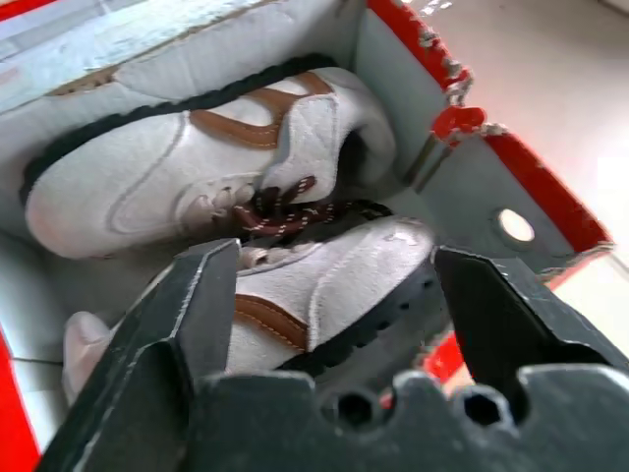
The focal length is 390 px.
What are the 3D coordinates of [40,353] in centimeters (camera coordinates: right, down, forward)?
(-9.7, 4.3, 13.9)

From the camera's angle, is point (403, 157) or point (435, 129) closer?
point (435, 129)

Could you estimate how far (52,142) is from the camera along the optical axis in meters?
0.142

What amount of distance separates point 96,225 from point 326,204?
0.091 m

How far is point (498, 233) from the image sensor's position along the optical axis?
16.8 cm

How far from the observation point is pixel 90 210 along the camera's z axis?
0.138 meters

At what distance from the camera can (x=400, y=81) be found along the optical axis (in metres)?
0.178

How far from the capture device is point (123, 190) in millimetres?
139

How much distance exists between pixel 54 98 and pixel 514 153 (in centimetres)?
16.6

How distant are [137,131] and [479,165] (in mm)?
136

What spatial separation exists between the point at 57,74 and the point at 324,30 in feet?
0.371

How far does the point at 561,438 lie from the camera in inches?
1.76

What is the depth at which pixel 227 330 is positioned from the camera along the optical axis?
0.295ft

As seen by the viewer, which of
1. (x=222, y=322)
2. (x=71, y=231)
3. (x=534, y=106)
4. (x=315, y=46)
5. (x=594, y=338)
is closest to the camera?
(x=594, y=338)

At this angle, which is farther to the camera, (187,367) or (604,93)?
(604,93)

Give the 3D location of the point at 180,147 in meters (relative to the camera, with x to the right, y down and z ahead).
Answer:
(-0.048, -0.032, 0.144)

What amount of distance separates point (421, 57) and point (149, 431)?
16.4 cm

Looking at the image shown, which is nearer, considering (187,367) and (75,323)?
(187,367)

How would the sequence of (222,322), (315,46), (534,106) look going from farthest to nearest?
(534,106) → (315,46) → (222,322)

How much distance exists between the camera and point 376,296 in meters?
0.140

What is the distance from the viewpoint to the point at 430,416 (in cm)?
4.8

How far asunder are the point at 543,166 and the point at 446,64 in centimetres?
5.5

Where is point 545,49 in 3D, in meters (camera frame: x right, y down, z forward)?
(0.155, -0.122, 0.253)
